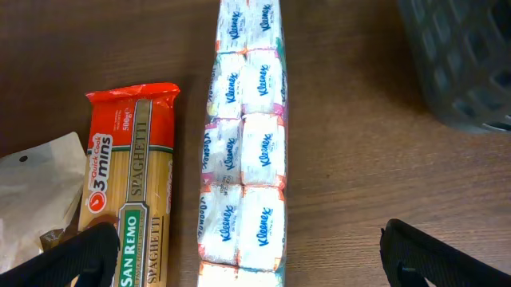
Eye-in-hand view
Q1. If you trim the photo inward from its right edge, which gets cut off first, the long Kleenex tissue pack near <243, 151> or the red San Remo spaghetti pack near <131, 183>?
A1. the long Kleenex tissue pack

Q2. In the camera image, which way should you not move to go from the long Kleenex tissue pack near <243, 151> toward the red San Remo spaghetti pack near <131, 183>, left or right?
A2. right

